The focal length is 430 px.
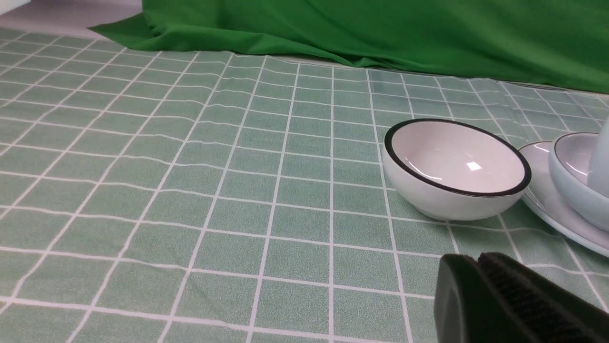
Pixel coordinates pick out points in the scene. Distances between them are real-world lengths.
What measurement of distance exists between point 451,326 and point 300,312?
180 millimetres

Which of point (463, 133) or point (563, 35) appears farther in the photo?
point (563, 35)

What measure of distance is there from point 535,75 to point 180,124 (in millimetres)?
503

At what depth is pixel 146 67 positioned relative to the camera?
0.55 metres

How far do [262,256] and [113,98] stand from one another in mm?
286

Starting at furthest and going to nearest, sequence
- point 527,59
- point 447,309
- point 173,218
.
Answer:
point 527,59, point 173,218, point 447,309

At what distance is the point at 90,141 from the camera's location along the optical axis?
0.40m

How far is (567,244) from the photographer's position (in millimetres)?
347

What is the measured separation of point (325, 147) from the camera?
0.43 meters

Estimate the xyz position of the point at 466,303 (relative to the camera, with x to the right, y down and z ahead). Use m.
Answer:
(0.034, 0.027, 0.092)

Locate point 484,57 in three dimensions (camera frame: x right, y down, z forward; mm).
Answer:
(254, -169, 615)

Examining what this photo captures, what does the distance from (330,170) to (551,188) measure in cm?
20.1

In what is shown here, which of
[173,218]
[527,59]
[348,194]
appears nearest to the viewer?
[173,218]

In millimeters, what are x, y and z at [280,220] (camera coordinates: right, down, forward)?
(-20, 34, 338)

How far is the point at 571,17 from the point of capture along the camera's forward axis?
0.57 meters

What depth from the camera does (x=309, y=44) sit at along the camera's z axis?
616mm

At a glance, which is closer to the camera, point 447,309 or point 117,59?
point 447,309

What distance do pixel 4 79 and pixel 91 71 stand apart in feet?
0.30

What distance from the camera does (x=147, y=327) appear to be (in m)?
0.25

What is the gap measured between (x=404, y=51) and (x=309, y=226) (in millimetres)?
381

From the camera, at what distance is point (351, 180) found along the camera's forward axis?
391 mm

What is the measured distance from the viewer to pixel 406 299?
0.29 m
